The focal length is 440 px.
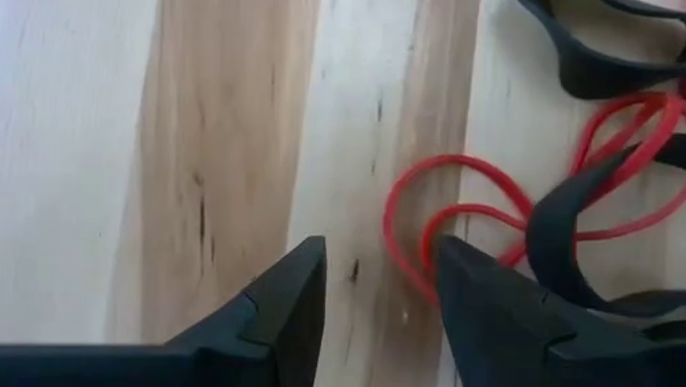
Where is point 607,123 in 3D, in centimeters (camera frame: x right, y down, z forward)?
(7.2, -1.9, 11.8)

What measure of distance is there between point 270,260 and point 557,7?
0.104 meters

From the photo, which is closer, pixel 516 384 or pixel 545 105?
pixel 516 384

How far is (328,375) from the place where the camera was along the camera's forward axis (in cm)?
11.6

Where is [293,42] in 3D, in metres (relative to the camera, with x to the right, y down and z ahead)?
(-0.013, -0.041, 0.118)

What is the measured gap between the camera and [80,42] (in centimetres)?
11.7

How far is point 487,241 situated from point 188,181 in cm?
8.1

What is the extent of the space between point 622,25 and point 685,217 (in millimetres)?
55

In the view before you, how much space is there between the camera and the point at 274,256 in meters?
0.116

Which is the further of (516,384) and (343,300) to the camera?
(343,300)

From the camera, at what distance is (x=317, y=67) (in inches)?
4.63

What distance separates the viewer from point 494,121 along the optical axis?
0.118m

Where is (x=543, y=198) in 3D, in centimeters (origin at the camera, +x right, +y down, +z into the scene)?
(5.0, 0.1, 11.0)

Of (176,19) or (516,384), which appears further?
(176,19)

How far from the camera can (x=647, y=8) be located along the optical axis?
10.6 cm

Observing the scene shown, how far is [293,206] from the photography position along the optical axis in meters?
0.117

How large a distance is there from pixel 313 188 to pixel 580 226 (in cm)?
7.2

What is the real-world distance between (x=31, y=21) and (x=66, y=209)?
0.052 metres

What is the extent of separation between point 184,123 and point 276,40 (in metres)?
0.033

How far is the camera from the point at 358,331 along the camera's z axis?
116mm

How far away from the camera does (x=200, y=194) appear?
0.116 metres
